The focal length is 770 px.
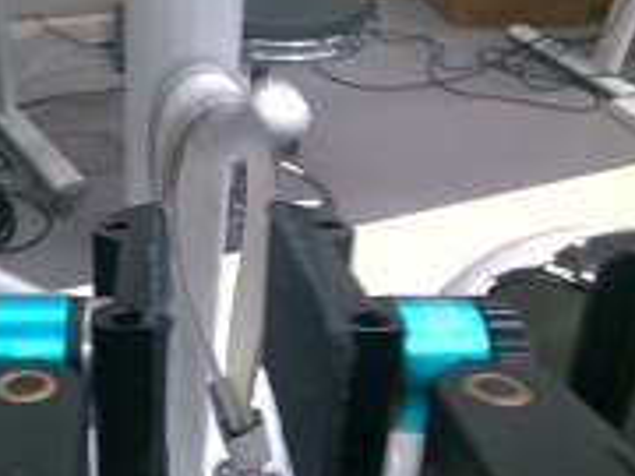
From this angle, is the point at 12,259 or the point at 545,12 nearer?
the point at 12,259

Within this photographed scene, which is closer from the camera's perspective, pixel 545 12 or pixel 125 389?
pixel 125 389

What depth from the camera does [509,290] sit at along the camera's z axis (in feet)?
0.820

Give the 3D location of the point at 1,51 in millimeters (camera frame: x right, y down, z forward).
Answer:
(-699, -421, 1618)

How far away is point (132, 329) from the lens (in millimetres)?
78

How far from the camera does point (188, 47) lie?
0.151 meters

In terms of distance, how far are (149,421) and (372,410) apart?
0.024 metres

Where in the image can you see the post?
[195, 1]

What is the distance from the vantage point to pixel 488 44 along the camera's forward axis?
2.531m

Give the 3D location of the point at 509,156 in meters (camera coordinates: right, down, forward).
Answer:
(0.436, -0.189, 1.954)

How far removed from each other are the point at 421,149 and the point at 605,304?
5.712 ft

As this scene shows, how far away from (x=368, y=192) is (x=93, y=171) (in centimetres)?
60.4

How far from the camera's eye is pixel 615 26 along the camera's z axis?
2.231m

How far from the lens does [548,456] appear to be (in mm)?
68

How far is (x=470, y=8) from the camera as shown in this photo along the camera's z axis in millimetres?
2643

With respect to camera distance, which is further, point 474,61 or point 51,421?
point 474,61

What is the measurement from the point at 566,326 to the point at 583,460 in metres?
0.188

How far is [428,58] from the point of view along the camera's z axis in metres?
2.398
